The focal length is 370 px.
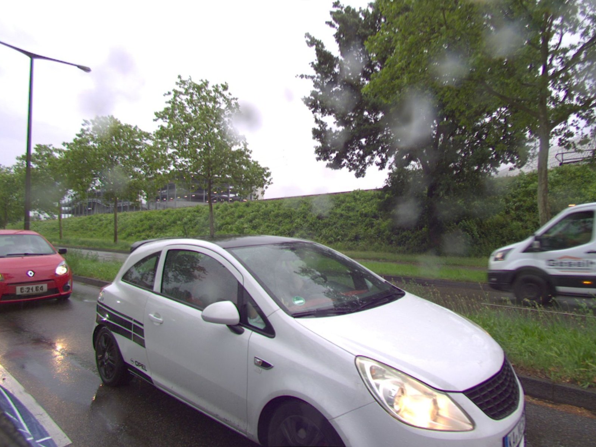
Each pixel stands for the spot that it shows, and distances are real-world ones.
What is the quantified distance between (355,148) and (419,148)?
6133 millimetres

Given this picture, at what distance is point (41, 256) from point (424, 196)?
17.4m

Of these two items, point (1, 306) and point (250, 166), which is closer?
point (1, 306)

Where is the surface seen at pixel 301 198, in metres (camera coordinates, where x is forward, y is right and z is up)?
(42.48, 0.40, 2.76)

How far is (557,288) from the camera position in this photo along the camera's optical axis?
7.41 m

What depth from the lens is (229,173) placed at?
76.3 feet

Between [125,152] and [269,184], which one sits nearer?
[269,184]

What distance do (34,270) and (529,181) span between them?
1173 inches

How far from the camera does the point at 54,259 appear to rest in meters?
7.92

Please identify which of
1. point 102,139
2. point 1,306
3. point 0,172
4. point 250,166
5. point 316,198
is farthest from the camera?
point 0,172

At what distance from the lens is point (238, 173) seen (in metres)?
22.2

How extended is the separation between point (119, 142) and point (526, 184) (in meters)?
32.5

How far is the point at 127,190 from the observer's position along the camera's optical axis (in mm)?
32102

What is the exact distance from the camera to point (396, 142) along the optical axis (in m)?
19.6

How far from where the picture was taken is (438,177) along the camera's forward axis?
833 inches

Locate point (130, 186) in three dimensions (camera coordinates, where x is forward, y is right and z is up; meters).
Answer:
(30.64, -13.61, 2.97)

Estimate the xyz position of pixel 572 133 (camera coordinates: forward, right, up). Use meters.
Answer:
(13.00, 9.80, 3.11)

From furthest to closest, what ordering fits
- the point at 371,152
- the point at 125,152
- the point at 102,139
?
the point at 125,152
the point at 102,139
the point at 371,152

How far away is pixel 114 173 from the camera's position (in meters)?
30.6

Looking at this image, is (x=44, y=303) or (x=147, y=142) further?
(x=147, y=142)

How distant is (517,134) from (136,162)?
103ft

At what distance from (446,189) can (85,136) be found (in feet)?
105

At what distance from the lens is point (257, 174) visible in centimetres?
2399
